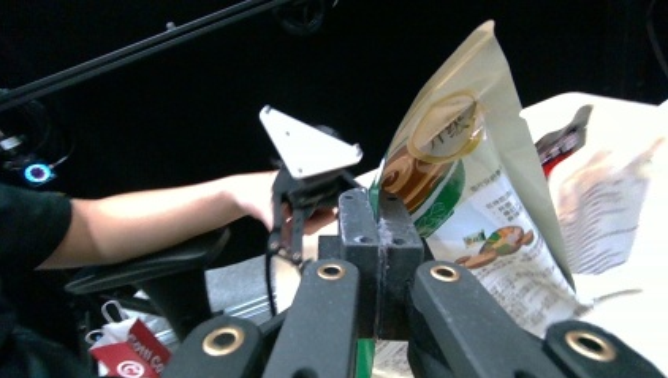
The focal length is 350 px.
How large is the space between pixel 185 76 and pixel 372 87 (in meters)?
0.588

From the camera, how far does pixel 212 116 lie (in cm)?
111.2

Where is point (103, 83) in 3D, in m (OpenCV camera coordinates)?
(-0.687, -0.317, 1.019)

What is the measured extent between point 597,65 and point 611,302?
1292mm

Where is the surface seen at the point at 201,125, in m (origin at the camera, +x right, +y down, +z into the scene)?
(-0.432, -0.207, 1.122)

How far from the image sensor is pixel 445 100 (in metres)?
0.115

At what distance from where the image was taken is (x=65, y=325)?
115.4 centimetres

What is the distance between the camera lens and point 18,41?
934 mm

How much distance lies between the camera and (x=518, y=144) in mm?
142

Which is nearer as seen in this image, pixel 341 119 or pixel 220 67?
pixel 220 67

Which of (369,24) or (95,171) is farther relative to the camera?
(95,171)

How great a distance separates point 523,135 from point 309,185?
0.207 meters

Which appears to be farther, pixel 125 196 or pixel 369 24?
pixel 369 24

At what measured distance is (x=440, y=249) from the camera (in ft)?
0.532

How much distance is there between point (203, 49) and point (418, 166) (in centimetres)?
106.6

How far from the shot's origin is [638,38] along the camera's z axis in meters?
1.126

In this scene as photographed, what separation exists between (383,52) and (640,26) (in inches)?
32.80

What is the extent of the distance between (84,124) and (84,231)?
83.1cm

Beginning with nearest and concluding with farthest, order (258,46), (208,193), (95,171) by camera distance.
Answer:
(208,193)
(258,46)
(95,171)

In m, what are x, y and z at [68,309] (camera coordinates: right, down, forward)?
(-0.932, 0.423, 1.198)

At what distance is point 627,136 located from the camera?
0.463 meters

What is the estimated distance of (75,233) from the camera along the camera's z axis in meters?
0.425

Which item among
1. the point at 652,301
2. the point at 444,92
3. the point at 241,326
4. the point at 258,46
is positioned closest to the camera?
the point at 241,326
